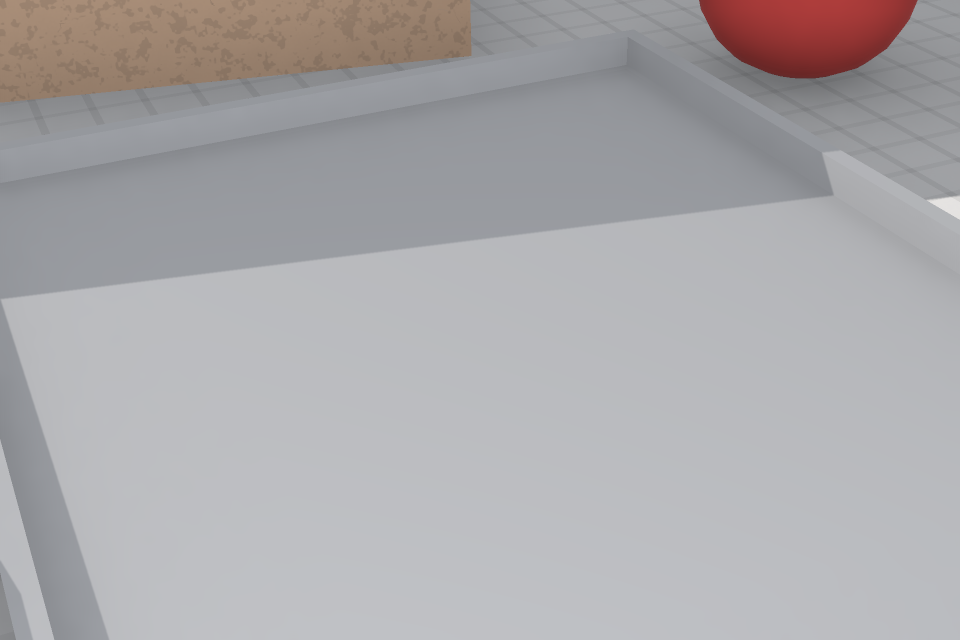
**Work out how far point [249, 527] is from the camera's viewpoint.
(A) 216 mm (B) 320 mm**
A

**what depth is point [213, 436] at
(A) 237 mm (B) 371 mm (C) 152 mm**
A

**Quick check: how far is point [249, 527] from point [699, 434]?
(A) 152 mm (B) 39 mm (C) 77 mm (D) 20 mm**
C

